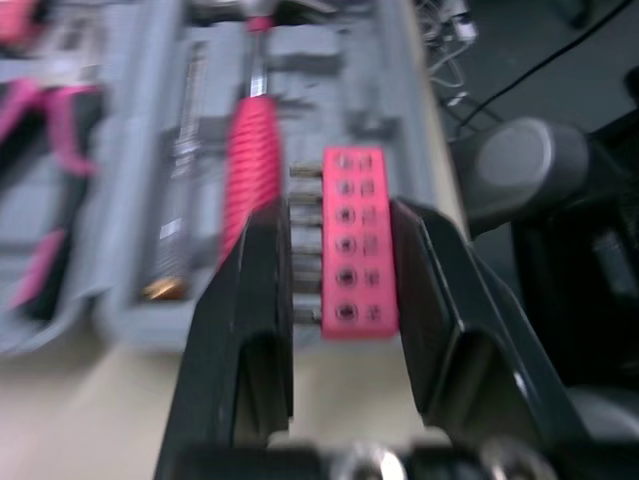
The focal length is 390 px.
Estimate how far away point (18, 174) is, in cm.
17.3
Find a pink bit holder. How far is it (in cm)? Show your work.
Location: (357, 241)
Opposite edges: (322, 242), (391, 242)
Size in pixels = 391 − 322 = 69 px
True size ≈ 1.5 cm
Distance = focal length × true size ÷ size in pixels = 390 × 1.5 ÷ 69 = 8.5 cm
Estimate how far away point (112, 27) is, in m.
0.20
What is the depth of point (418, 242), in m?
0.07
